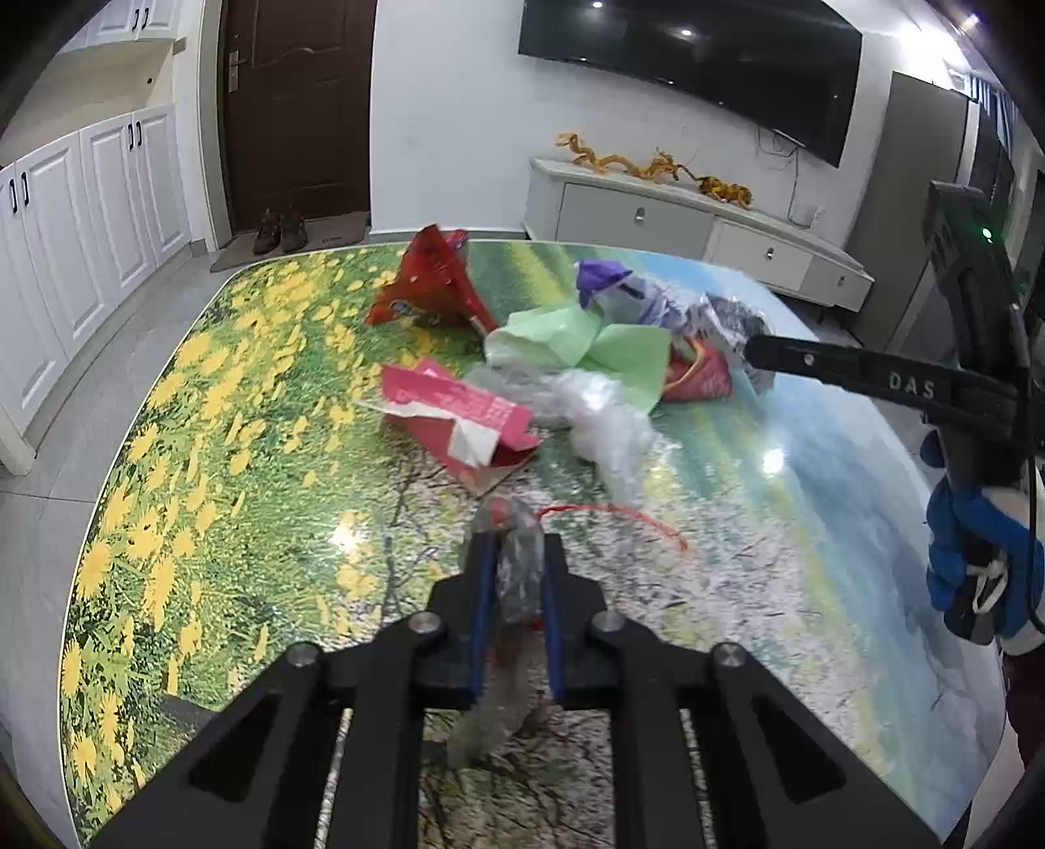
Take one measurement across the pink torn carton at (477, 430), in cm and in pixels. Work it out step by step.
Actual span: about 6.5 cm
Endpoints: (405, 367), (519, 467)
Apparent span = sqrt((519 - 405)^2 + (467 - 367)^2) = 152 px
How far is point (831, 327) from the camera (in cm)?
160.0
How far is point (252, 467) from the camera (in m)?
0.161
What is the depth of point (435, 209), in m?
1.339
